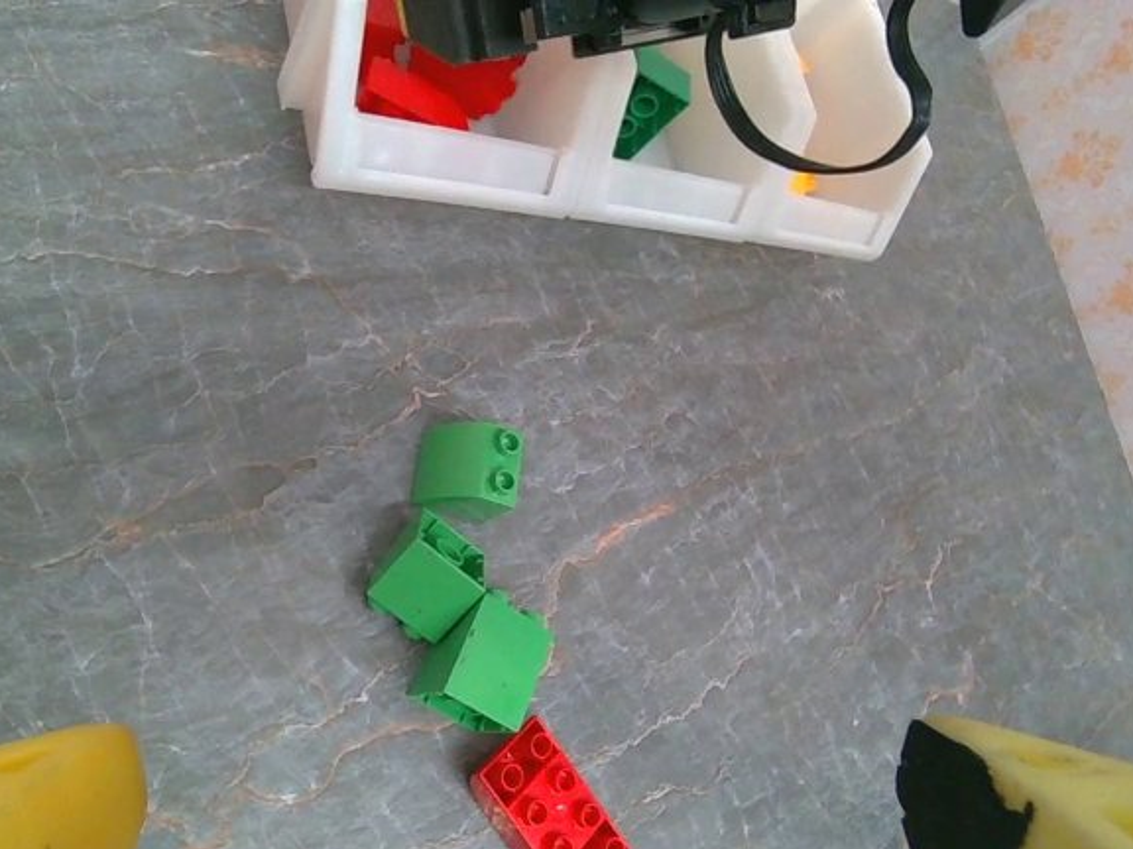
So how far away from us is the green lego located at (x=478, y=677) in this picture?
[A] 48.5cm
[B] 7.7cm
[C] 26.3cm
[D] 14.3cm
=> C
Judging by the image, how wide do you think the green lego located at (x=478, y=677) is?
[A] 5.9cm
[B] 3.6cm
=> B
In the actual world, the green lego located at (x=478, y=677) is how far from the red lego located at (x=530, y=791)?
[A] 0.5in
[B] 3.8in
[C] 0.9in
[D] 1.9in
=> D
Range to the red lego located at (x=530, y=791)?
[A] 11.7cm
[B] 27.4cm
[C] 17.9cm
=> B
